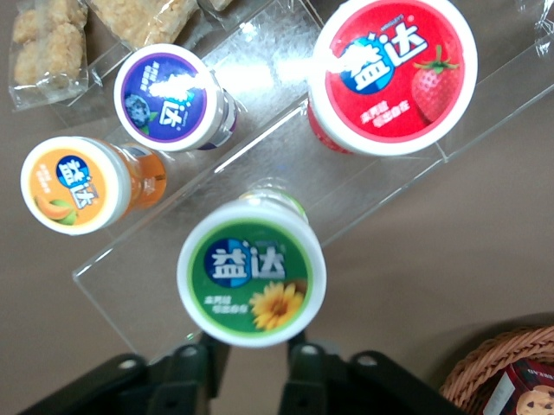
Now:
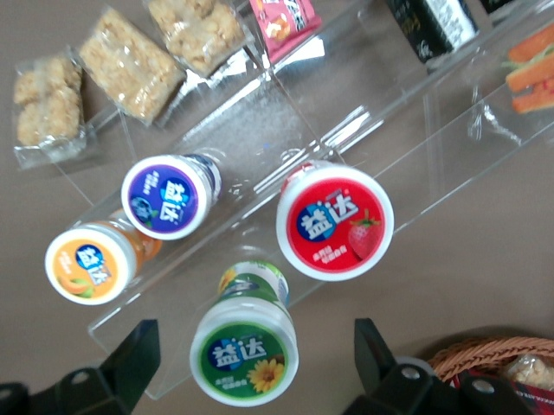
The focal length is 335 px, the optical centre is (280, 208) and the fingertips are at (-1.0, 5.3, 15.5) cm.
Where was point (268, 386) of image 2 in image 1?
[275, 322]
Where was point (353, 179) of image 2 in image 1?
[421, 1]
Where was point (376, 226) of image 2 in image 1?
[453, 70]
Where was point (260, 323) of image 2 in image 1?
[285, 228]
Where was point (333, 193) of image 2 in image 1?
[392, 21]
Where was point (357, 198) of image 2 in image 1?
[426, 28]
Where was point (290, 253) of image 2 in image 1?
[330, 115]
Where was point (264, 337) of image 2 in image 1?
[287, 250]
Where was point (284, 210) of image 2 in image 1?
[322, 50]
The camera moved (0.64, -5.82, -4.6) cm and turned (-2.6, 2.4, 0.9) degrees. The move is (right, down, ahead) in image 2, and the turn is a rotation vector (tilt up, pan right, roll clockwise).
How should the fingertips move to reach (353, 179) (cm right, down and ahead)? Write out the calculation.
Same point in image 1: (421, 1)
Lens distortion: small
Corrected for the turn = (421, 1) rotated by (2.6, -2.4, -0.9) degrees = (405, -19)
Shift in y = -19 - 179 = -198 px
Pixels from centre = -19 - 208 = -227 px
Depth = (focal length · move down - pixels from centre · move ahead) / shift = (335 · (-5.82) - (-227) · (-4.6)) / (-198) = (-1949.7 - 1044.2) / (-198) = -2993.9 / (-198) = 15.1 cm
Right of the camera = (x - centre x) · depth / focal length = (353 - 280) · 15.1 / 335 = 3.3 cm
Down from the camera = (y - centre y) · depth / focal length = (179 - 208) · 15.1 / 335 = -1.3 cm
From the fingertips = (right, down, depth) - fingertips = (3.3, -1.3, 15.1) - (-1.0, 5.3, 15.5) = (4.3, -6.6, -0.4) cm
If I closed now, would that point be between the fingertips? no
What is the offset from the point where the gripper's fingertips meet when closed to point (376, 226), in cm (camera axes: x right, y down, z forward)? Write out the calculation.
Same point in image 1: (453, 70)
Lens distortion: small
Corrected for the turn = (453, 70) rotated by (2.6, -2.4, -0.9) degrees = (437, 52)
Shift in y = 52 - 226 = -174 px
Pixels from centre = 52 - 208 = -156 px
Depth = (focal length · move down - pixels from centre · move ahead) / shift = (335 · (-5.82) - (-156) · (-4.6)) / (-174) = (-1949.7 - 717.6) / (-174) = -2667.3 / (-174) = 15.3 cm
Right of the camera = (x - centre x) · depth / focal length = (376 - 280) · 15.3 / 335 = 4.4 cm
Down from the camera = (y - centre y) · depth / focal length = (226 - 208) · 15.3 / 335 = 0.8 cm
From the fingertips = (right, down, depth) - fingertips = (4.4, 0.8, 15.3) - (-1.0, 5.3, 15.5) = (5.4, -4.5, -0.2) cm
If I closed now, would that point be between the fingertips? no
